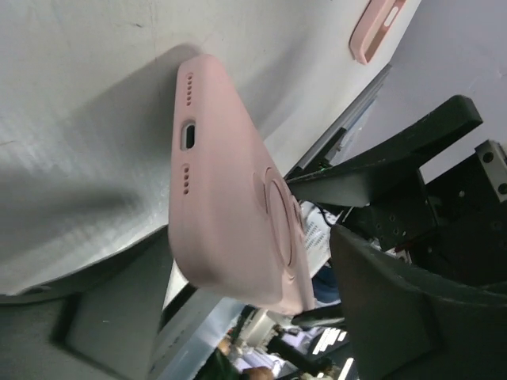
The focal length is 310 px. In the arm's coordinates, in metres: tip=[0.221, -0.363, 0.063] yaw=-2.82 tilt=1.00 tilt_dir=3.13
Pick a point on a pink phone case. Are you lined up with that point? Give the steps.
Pink phone case: pixel (236, 235)
Going straight down, the gripper lands at: (251, 230)
Error right in the picture ≈ -0.016 m
Error up in the picture ≈ 0.053 m
Picture right, in the arm's axes = (cos(yaw), sin(yaw)) = (cos(-2.82), sin(-2.82)) = (-0.949, -0.316)
Picture up, in the arm's axes = (-sin(yaw), cos(yaw)) = (0.316, -0.949)
Move = error right × picture right + error up × picture up = -0.016 × (-0.949, -0.316) + 0.053 × (0.316, -0.949) = (0.032, -0.045) m
Target = tip + move = (0.221, -0.363) + (0.032, -0.045) = (0.253, -0.408) m
Distance to move = √(0.032² + (-0.045)²) = 0.055 m
Lined up (within 0.02 m)? 0.055 ≥ 0.02, so no
